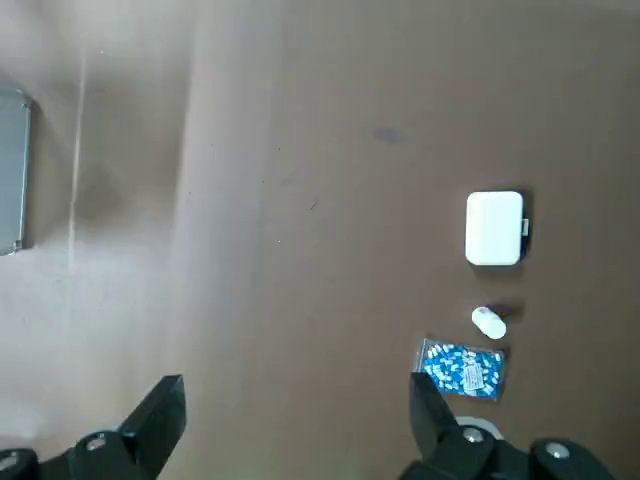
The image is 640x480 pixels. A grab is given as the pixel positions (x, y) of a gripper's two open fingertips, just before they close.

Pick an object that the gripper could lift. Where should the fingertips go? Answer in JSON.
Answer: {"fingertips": [[475, 333], [499, 309]]}

